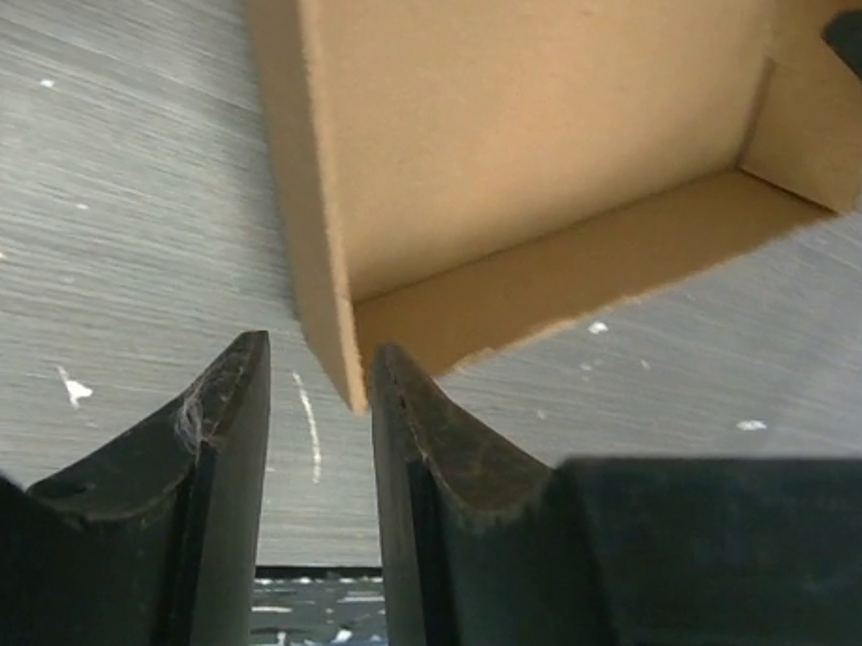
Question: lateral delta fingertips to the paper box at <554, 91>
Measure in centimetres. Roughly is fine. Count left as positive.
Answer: -10

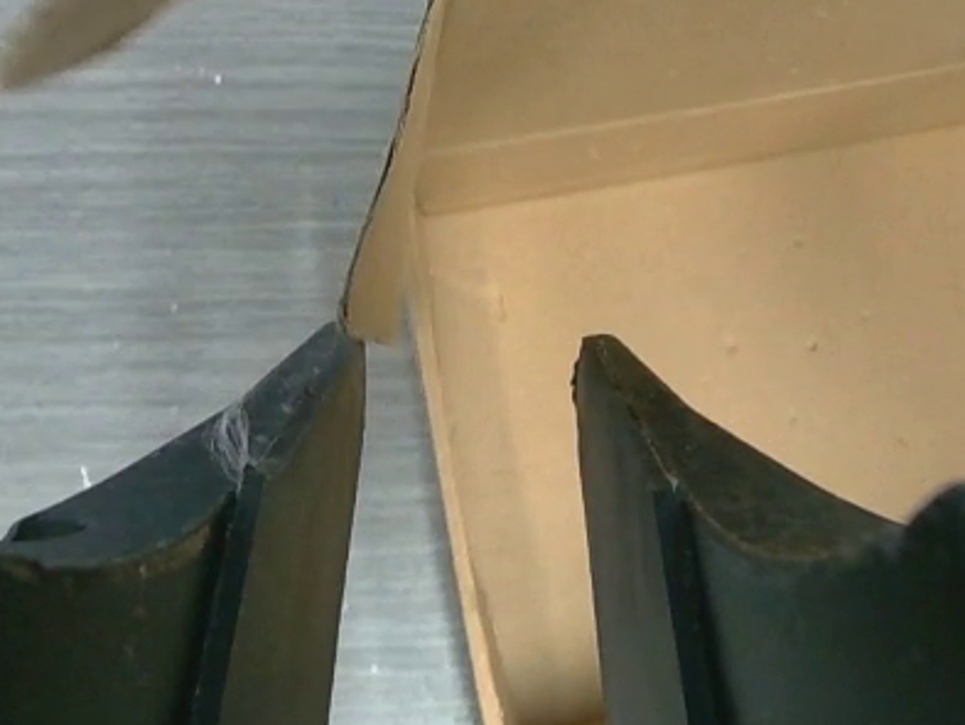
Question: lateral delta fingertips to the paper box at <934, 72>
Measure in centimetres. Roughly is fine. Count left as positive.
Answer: -13

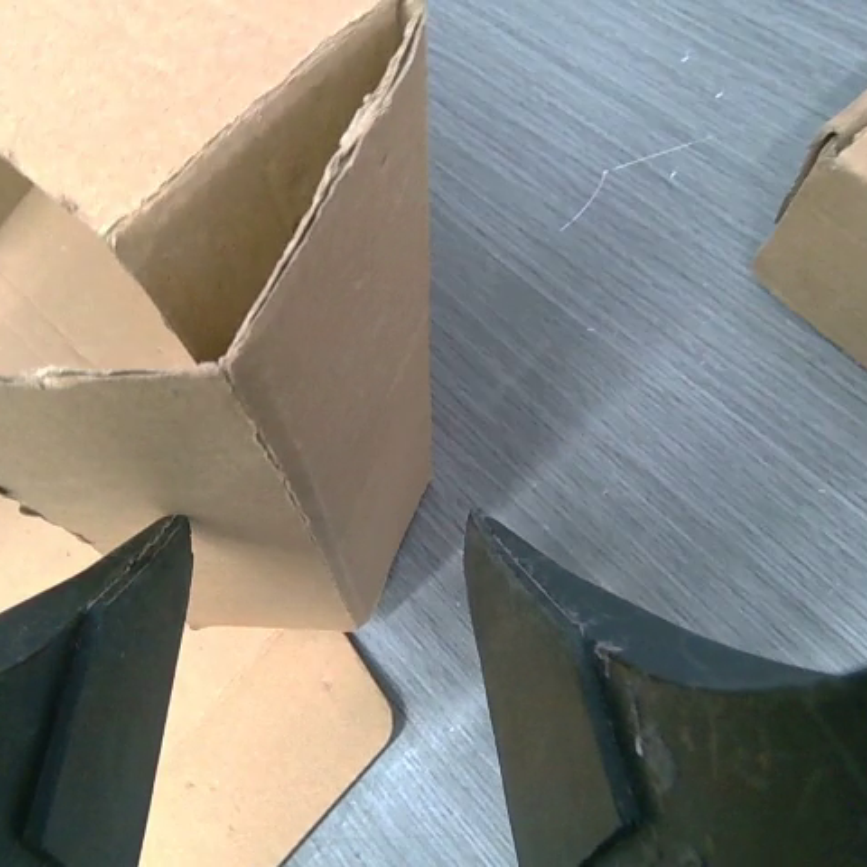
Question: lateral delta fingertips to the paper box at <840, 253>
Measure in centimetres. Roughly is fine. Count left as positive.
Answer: -15

